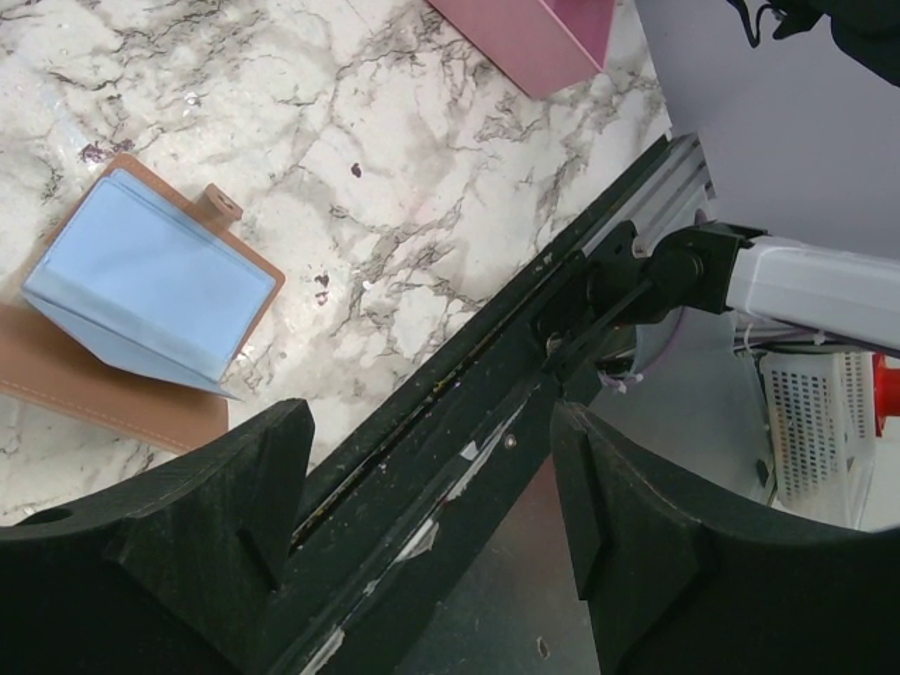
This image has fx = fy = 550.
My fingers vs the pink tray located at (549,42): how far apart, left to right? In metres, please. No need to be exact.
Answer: Should be 0.08 metres to the right.
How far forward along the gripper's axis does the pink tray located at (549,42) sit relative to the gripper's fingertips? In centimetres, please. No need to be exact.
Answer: I'd say 35 centimetres.
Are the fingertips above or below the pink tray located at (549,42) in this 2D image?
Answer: In the 2D image, the fingertips are below the pink tray located at (549,42).
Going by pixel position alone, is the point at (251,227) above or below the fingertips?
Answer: In the photo, the point at (251,227) is above the fingertips.
